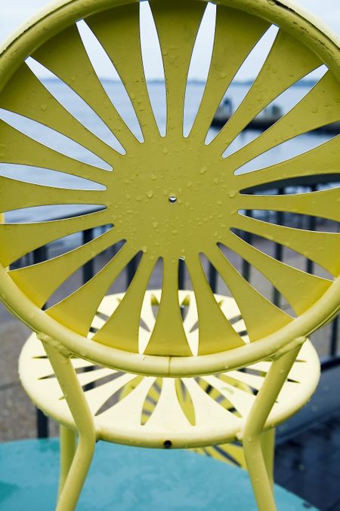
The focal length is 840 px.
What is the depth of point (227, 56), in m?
0.879
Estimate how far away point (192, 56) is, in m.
0.882
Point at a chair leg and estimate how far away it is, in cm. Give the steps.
Location: (66, 454)
Opposite edges: (59, 496), (68, 428)
Apparent size = sqrt((68 - 59)**2 + (496 - 428)**2) = 69 px
Real size ~ 10.0 cm
Distance from the camera = focal length * real size / apparent size = 840 * 10.0 / 69 = 121.7 cm
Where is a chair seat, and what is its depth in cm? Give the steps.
Location: (164, 395)
Opposite edges: (23, 386), (313, 390)
Apparent size = sqrt((313 - 23)**2 + (390 - 386)**2) = 290 px
Real size ~ 40.0 cm
Distance from the camera = focal length * real size / apparent size = 840 * 40.0 / 290 = 115.9 cm
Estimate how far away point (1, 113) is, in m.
0.909
